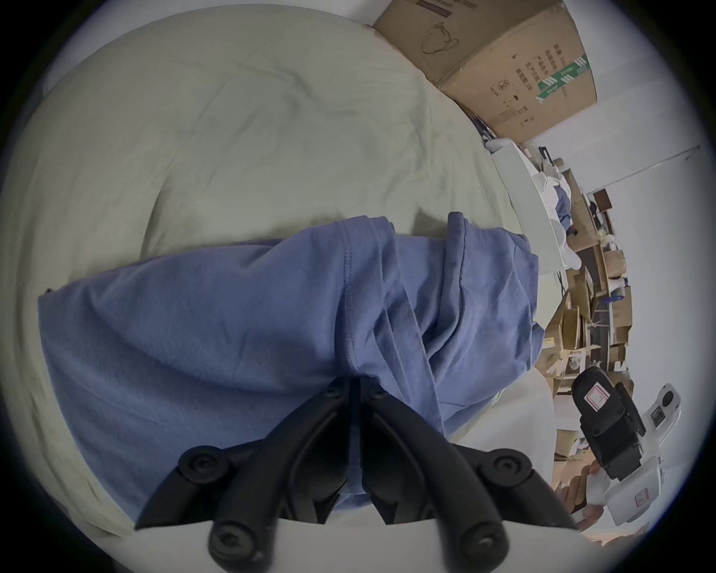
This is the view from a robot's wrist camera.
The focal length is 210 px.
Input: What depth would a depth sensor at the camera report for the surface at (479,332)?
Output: 144 mm
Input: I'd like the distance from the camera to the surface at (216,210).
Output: 97 mm
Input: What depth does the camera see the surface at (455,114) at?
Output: 313 mm
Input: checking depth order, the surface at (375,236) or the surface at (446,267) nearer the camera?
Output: the surface at (375,236)
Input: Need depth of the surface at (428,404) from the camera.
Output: 105 mm
